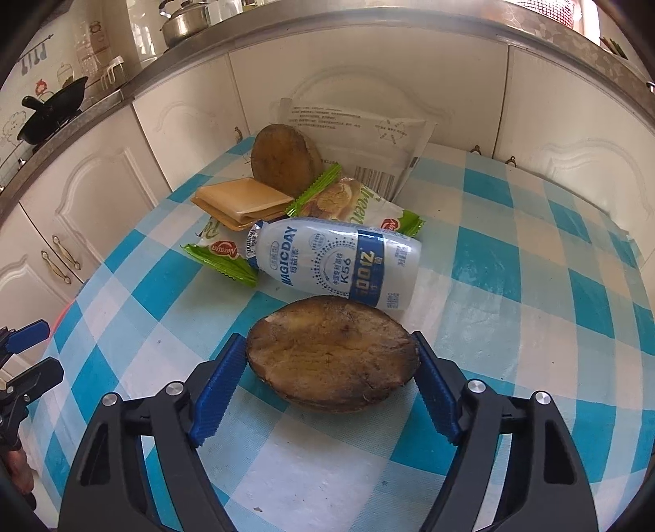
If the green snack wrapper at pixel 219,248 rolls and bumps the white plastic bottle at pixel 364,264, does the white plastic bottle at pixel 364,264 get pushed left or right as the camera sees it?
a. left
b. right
b. right
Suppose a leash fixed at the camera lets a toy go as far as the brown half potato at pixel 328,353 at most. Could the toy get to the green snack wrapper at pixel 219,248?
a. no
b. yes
a. no
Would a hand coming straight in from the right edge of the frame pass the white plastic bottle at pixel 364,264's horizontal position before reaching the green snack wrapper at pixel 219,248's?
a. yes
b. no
a. yes
